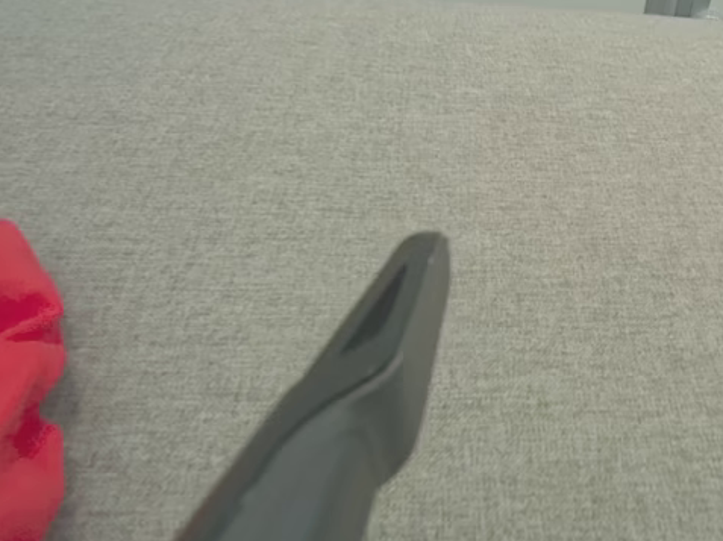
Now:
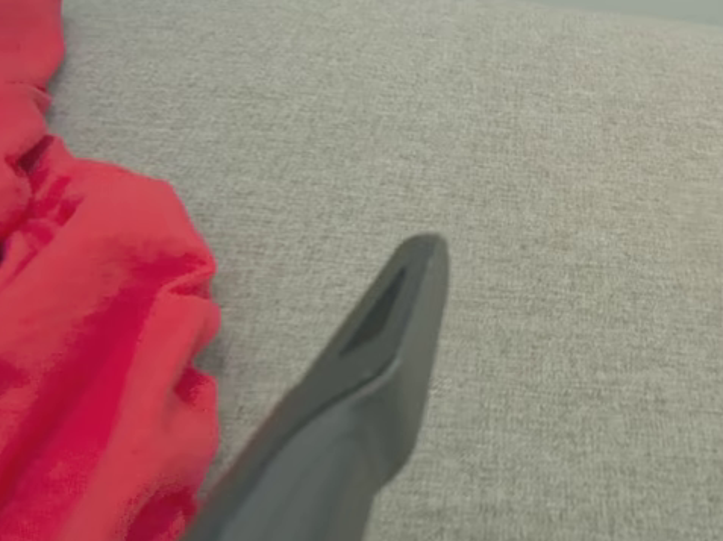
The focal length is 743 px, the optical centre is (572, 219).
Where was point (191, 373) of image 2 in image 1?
[34, 422]
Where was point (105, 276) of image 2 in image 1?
out of view
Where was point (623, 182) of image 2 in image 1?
[510, 180]
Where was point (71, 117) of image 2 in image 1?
out of view
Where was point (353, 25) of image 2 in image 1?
[230, 37]
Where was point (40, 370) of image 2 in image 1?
out of view
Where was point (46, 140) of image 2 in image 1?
out of view
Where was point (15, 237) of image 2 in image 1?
out of view
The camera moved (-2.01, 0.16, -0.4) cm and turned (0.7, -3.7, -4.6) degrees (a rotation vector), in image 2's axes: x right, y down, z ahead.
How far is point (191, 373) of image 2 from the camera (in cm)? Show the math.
Same point in image 1: (34, 422)
Lens distortion: too large to triangulate
Estimated depth ~ 15.2 cm
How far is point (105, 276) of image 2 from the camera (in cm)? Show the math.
Same point in image 1: out of view, so can't triangulate
Estimated depth ~ 15.1 cm
